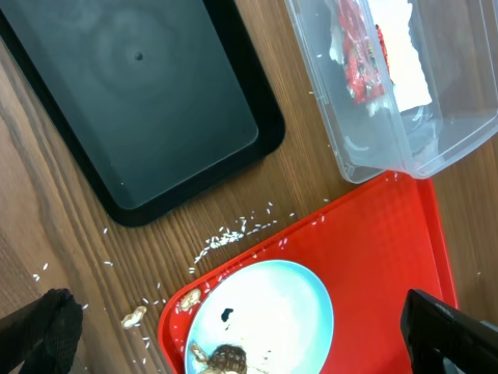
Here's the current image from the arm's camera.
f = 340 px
Which border of the image, left or right, is nearer to the red tray located at (368,243)?
(1) left
(2) right
2
To tow the black tray located at (144,74) further from the centre of the photo, which side of it should the rope be tied to, right or left?
(1) right
(2) left
2
After exchanging the two side halves of this picture, would the left half contain the part of the black tray located at (144,74)?
(1) yes
(2) no
2
